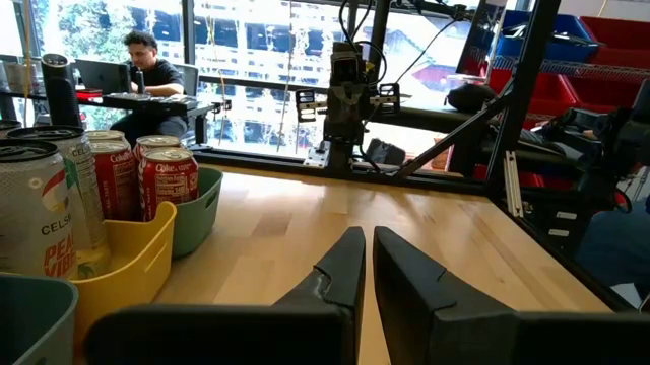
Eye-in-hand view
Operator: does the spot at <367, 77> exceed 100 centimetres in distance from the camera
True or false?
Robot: false
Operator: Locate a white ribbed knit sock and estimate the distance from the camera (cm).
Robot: not in the image
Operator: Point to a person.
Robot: <147, 63>
